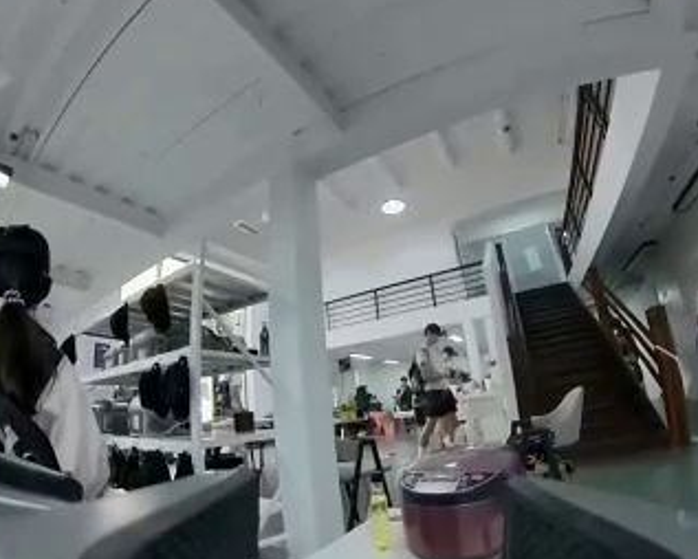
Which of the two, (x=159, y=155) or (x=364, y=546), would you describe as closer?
(x=364, y=546)

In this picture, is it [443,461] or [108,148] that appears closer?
[443,461]

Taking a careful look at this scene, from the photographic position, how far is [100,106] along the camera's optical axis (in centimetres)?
167.6

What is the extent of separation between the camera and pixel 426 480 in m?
0.57

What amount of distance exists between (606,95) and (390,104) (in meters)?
2.19

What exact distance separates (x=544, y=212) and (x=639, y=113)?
16.286 ft

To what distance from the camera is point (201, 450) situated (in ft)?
4.09

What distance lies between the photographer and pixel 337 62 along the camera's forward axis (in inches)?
65.88

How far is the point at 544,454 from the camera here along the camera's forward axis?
4.053ft

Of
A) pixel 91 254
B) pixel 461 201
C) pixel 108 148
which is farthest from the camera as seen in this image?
pixel 461 201

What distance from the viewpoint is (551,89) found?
1.51 meters

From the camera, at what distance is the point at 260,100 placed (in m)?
1.87

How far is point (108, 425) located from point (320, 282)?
1.81 meters

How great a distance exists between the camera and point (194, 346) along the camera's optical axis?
1401 millimetres

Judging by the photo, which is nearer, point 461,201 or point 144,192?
point 144,192

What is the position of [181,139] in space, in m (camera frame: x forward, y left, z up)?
(2.076, 1.127, 0.950)

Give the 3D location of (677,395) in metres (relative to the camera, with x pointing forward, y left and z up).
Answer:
(1.930, -2.777, -0.922)

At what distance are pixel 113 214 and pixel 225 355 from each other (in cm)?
183.3

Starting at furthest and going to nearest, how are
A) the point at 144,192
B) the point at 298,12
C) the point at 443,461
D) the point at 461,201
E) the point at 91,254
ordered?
the point at 461,201
the point at 91,254
the point at 144,192
the point at 298,12
the point at 443,461

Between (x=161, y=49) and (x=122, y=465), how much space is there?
7.178 feet

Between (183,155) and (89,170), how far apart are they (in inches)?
30.55

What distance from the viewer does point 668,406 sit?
1.97m

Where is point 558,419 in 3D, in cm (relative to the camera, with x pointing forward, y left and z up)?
(134.5, -102.2, -67.4)
